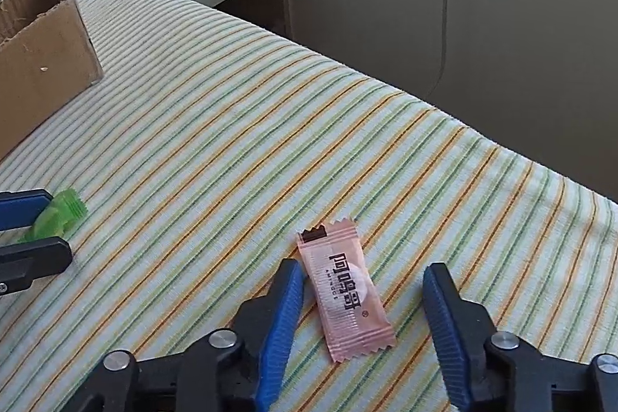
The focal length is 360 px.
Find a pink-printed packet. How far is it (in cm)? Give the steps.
Position in the image: (355, 324)
Endpoints: (316, 298), (371, 280)
Apparent size = √((371 - 316)² + (298 - 280)²) = 58 px
Real size ≈ 1.9 cm
Distance from the camera = focal length · real size / apparent size = 360 · 1.9 / 58 = 11.8 cm
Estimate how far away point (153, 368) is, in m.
0.06
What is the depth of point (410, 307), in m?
0.12
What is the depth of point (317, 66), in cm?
19.1
